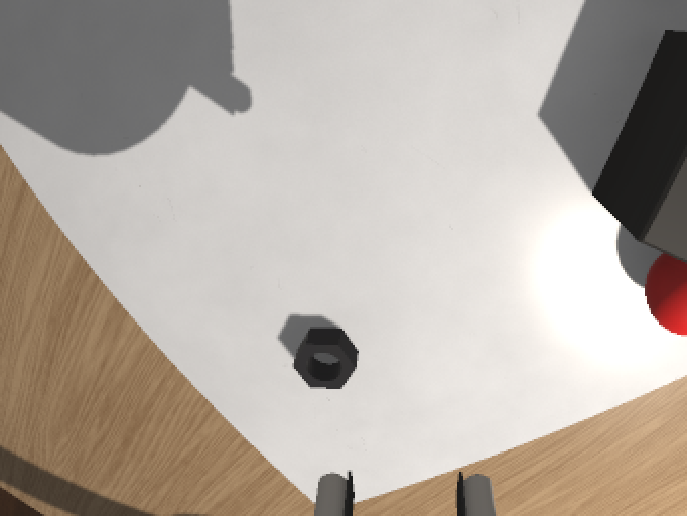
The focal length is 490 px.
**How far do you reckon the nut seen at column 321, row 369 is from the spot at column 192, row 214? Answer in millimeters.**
94 millimeters.

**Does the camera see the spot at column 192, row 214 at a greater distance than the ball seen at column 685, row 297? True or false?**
True.

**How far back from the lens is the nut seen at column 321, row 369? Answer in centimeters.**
23.2 centimeters.

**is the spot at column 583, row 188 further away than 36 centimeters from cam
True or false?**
False.

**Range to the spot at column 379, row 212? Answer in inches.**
7.9 inches.

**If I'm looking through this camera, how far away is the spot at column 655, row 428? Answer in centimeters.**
23.8 centimeters.

